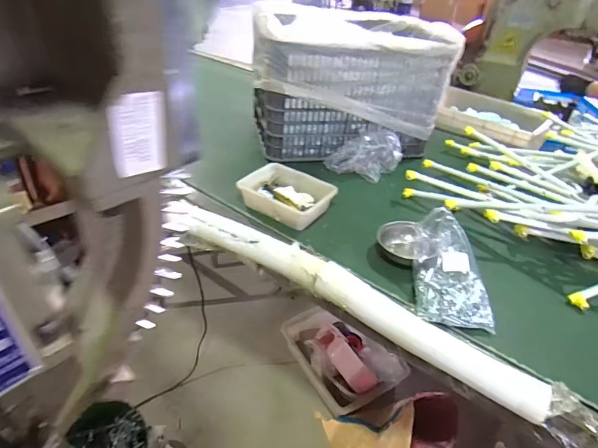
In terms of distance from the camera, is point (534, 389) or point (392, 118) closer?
point (534, 389)

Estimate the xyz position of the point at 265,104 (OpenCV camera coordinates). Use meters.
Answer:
(-0.108, -0.381, 1.251)

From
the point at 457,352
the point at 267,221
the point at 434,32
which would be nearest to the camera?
the point at 457,352

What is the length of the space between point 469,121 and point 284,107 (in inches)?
35.21

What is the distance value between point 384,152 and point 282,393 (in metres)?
1.065

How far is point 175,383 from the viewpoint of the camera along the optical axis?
5.169 feet

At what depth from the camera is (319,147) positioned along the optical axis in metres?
1.329

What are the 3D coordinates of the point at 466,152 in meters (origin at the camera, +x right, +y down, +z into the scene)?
(0.587, -0.249, 1.368)

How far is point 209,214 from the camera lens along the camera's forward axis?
1028 mm

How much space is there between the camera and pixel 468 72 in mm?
1939

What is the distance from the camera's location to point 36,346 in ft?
0.801

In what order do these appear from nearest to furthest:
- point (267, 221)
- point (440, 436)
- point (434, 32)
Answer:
point (267, 221)
point (440, 436)
point (434, 32)

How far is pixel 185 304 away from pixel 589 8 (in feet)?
6.717

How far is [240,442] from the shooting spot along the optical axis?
1.477 metres

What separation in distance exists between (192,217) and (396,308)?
0.564m

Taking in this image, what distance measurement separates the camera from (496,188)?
1.155 m

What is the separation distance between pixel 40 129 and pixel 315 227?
33.12 inches

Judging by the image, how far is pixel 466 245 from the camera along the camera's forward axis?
0.860 m

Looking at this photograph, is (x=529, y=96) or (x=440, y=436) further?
(x=529, y=96)

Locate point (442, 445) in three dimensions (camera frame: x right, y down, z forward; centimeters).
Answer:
(44.4, 68.2, 120.6)

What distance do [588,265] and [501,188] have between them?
0.956 feet

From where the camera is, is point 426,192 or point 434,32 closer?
point 426,192

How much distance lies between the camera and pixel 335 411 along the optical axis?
1.518 m
